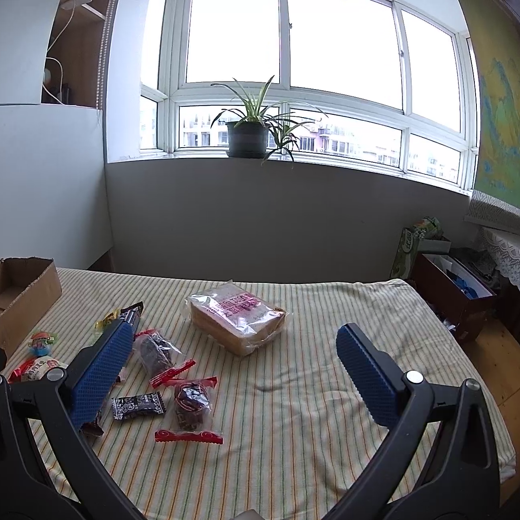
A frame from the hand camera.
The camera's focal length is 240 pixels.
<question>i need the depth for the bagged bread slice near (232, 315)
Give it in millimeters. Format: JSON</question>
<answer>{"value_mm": 264}</answer>
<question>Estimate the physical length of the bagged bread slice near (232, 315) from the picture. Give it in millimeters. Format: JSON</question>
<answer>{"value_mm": 108}</answer>
